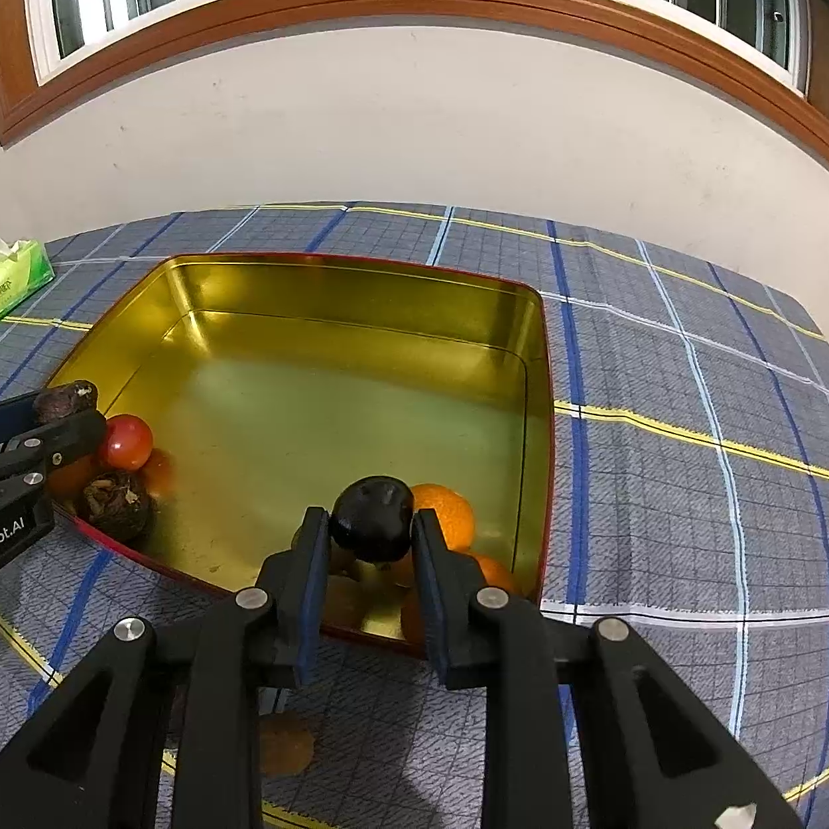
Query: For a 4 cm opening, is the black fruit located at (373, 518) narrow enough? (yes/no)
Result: yes
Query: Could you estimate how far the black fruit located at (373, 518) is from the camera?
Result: 0.109 m
